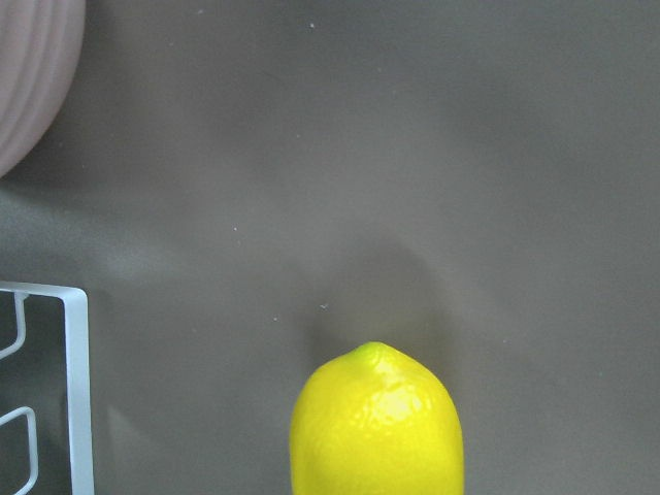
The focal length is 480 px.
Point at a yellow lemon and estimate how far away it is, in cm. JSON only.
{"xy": [376, 427], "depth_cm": 15.7}
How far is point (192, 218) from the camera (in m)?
0.22
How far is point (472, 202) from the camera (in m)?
0.20
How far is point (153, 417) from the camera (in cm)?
23.2
